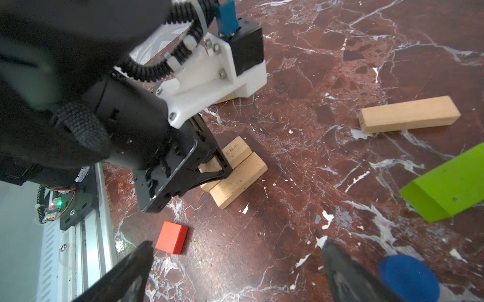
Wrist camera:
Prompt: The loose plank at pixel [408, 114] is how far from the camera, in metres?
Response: 0.178 m

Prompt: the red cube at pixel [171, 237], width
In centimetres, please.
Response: 3.3 cm

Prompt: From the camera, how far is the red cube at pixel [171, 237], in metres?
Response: 0.206 m

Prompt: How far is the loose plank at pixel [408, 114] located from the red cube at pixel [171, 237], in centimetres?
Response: 29.3 cm

